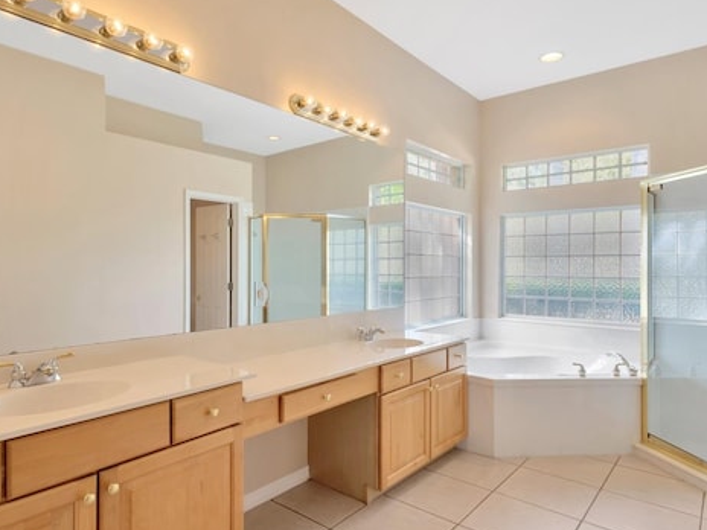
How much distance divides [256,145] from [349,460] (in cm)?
178

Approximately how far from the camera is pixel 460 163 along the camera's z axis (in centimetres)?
419

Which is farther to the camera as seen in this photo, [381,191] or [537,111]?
[537,111]

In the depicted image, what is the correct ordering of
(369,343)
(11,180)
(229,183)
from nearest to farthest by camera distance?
(11,180)
(229,183)
(369,343)

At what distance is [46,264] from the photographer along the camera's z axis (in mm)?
1526

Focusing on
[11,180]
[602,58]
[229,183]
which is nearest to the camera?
[11,180]

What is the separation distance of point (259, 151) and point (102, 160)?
0.80 metres

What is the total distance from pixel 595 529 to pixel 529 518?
0.95 ft

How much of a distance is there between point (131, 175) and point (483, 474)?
2.58 meters

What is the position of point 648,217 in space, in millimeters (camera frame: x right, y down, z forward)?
(2118, -347, 3274)

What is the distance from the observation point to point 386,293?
3185 mm

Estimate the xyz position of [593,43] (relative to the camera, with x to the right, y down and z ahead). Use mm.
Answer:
(1740, -1617, 3285)

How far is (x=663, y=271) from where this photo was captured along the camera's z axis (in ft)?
10.4

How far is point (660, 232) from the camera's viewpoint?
3.18 metres

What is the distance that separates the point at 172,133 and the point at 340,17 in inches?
56.9

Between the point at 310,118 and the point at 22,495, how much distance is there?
6.97ft

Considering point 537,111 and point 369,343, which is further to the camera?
point 537,111

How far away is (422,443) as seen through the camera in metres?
2.58

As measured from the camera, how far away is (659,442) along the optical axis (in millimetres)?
2982

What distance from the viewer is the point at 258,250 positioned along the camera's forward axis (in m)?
2.30

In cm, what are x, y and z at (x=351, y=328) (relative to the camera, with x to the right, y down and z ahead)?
(-2, 42, 289)

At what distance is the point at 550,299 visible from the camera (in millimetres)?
4124

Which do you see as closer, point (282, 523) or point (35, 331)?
point (35, 331)
